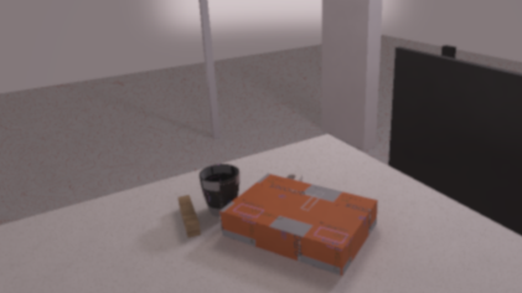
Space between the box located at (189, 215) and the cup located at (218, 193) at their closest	0.025 m
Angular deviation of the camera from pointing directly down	66°
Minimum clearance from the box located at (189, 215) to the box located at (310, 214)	0.040 m
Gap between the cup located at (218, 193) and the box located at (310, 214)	0.015 m
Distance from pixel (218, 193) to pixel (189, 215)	0.069 m
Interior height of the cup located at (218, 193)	0.080 m
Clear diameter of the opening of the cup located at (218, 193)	0.072 m
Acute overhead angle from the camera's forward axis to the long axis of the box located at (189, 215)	16°
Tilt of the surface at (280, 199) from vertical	90°
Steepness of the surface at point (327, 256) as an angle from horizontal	90°
